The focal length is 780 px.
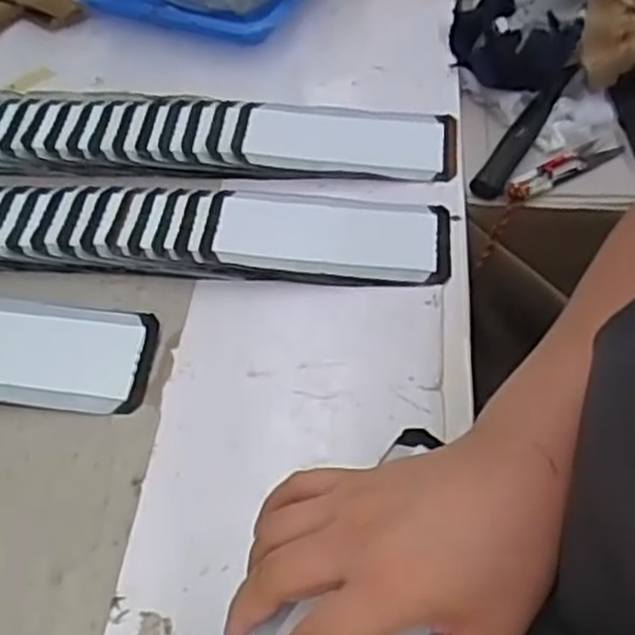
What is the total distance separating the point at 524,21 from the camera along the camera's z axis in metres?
0.693

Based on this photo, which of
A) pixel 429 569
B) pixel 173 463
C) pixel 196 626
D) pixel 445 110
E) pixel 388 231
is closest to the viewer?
pixel 429 569

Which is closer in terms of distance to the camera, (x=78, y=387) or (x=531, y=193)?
(x=78, y=387)

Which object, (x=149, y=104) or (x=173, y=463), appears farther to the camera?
(x=149, y=104)

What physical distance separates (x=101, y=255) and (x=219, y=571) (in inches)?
9.06

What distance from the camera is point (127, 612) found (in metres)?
0.398

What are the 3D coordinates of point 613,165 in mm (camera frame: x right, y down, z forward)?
(224, -116, 600)

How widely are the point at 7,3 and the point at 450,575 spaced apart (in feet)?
2.172

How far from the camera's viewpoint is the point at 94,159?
58.3 centimetres

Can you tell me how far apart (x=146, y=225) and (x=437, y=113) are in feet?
0.798

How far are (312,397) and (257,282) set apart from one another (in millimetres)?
97

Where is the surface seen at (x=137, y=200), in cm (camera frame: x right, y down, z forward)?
(-13.0, -8.4, 55.1)

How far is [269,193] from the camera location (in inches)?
22.13

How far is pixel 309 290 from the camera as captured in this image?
20.28 inches

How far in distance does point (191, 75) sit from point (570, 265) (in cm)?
35.1

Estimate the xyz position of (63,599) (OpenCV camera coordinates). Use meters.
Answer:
(-0.133, 0.147, 0.405)

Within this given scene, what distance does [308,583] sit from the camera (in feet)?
0.988

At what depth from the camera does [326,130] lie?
595 millimetres

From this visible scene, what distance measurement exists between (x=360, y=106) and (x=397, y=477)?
37.4cm

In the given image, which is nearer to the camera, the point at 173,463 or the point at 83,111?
the point at 173,463

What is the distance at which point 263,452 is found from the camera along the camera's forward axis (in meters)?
0.449

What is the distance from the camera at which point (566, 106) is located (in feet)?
2.019

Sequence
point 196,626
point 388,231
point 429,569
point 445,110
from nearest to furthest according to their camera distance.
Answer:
point 429,569 < point 196,626 < point 388,231 < point 445,110
